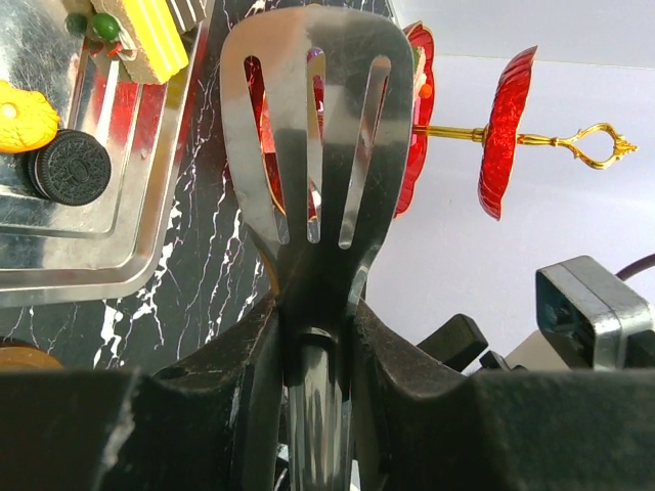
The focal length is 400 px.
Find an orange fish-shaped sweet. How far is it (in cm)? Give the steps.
Pixel: (28, 118)
Opposite edges: (29, 91), (29, 150)
Span in the image = 150 − 91 = 59 px
Actual span ≈ 3.0 cm
Depth = focal length × actual span ÷ span in the image = 400 × 3.0 ÷ 59 = 20.3 cm
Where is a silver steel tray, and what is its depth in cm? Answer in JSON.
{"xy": [94, 251], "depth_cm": 27.8}
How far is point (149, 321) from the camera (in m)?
0.34
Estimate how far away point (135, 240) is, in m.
0.31
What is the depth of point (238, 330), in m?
0.10
